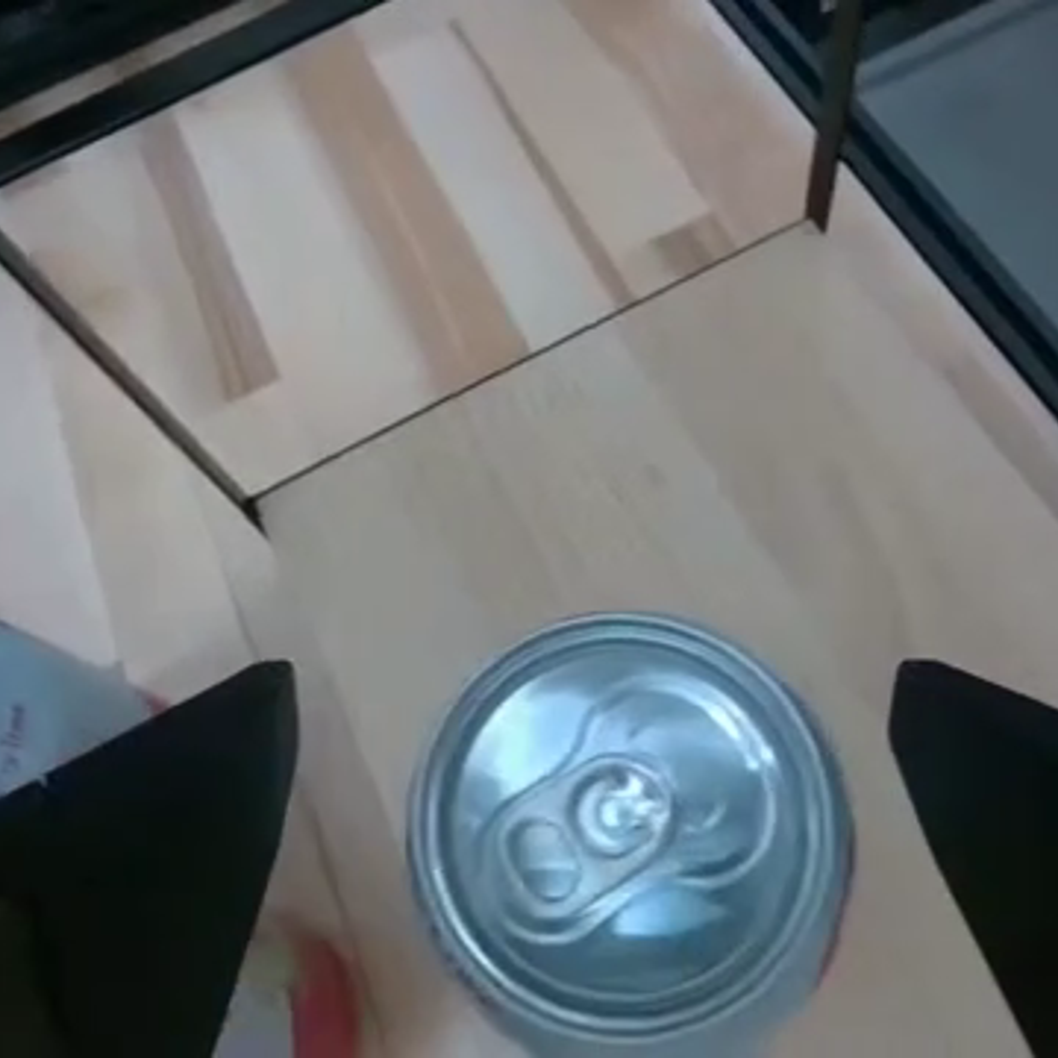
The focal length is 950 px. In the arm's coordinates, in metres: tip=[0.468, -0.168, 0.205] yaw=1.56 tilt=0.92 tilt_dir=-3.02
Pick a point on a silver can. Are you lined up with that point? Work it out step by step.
Silver can: pixel (627, 797)
Going straight down, the gripper lands at: (615, 779)
Gap right in the picture ~ 0.002 m
Gap up in the picture ~ -0.003 m
Picture right, in the arm's axes = (cos(yaw), sin(yaw)) = (cos(1.56), sin(1.56)) = (0.011, 1.000)
Picture up, in the arm's axes = (-sin(yaw), cos(yaw)) = (-1.000, 0.011)
Move = gap right * picture right + gap up * picture up = 0.002 * (0.011, 1.000) + (-0.003) * (-1.000, 0.011) = (0.003, 0.002) m
Target = tip + move = (0.468, -0.168) + (0.003, 0.002) = (0.471, -0.166) m
Length of the move = sqrt(0.003**2 + 0.002**2) = 0.004 m
Lined up (within 0.02 m)? 0.004 < 0.02, so yes
